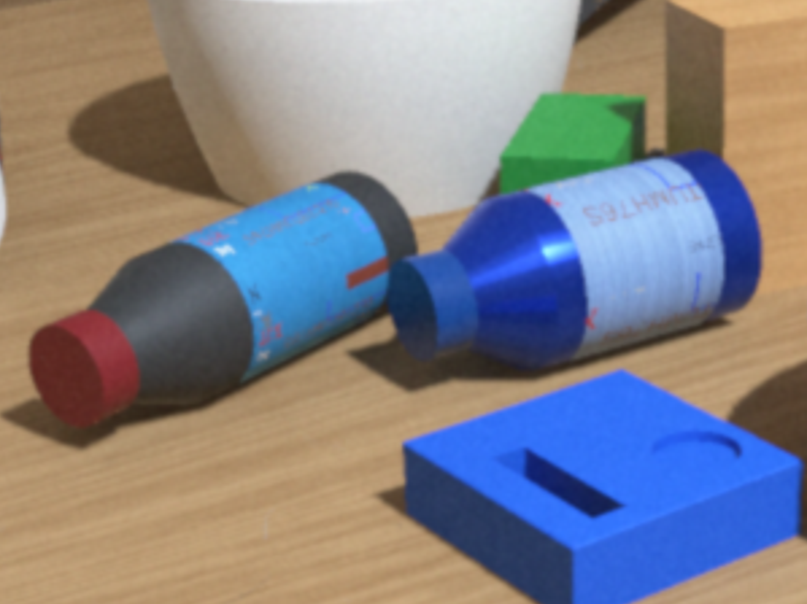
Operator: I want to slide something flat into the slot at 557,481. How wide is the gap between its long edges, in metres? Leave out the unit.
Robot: 0.010
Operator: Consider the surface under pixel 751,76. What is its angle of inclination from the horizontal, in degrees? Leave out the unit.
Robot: 90
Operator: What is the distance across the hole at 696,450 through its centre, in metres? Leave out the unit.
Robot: 0.023
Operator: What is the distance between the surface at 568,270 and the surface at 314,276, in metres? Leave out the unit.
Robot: 0.077
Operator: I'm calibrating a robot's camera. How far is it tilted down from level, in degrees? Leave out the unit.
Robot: 22
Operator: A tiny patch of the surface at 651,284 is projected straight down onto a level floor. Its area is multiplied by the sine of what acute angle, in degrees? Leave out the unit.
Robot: 1
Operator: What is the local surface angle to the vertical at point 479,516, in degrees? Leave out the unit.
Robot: 0
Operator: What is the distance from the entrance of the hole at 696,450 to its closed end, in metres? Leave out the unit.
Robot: 0.003
